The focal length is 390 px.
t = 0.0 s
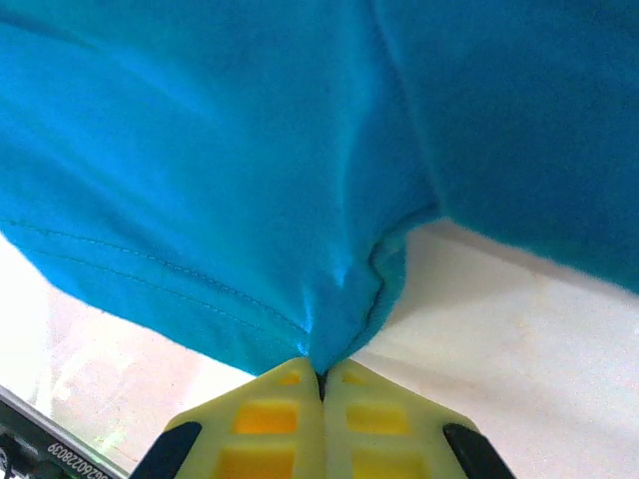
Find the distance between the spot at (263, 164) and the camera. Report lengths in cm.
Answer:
Depth: 9 cm.
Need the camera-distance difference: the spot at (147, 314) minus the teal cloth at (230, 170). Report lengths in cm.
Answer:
About 4 cm further away.
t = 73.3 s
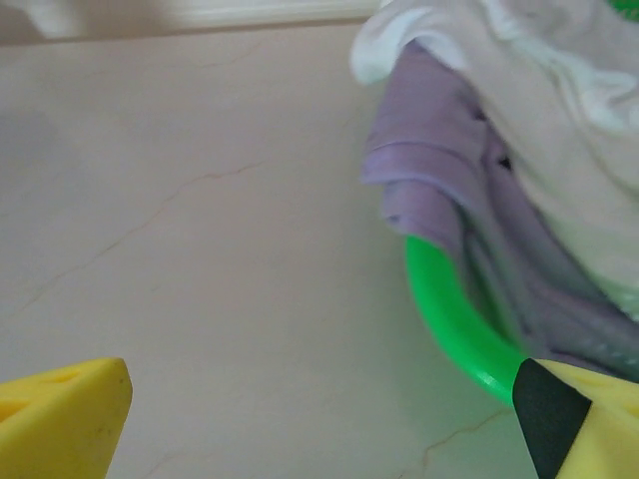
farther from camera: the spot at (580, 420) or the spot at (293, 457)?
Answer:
My answer is the spot at (293, 457).
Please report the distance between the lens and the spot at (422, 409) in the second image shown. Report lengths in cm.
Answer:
Around 21 cm.
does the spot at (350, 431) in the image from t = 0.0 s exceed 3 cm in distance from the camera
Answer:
Yes.
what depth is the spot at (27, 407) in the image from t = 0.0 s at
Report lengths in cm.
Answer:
Somewhere near 24 cm.
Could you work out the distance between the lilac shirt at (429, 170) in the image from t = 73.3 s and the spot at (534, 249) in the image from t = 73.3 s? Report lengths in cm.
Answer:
They're about 7 cm apart.
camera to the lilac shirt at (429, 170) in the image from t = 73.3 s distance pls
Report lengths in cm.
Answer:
17 cm.
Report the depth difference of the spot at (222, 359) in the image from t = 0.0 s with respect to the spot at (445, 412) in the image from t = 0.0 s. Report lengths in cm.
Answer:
The spot at (222, 359) in the image from t = 0.0 s is farther by 6 cm.
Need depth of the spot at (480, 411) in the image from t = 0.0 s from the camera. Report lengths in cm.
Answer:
I'd estimate 9 cm.
